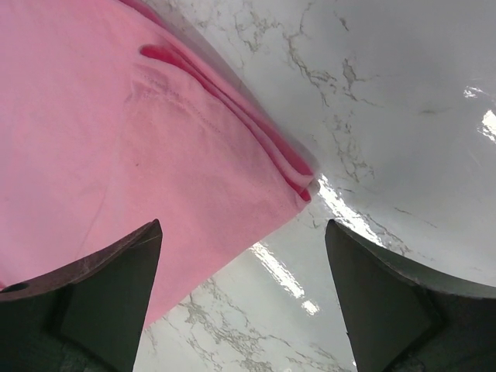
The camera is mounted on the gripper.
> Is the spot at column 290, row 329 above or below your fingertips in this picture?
Below
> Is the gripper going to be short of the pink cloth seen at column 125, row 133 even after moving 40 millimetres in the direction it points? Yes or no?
Yes
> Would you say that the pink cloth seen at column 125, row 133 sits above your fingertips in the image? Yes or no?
Yes
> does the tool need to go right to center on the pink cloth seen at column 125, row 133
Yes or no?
No
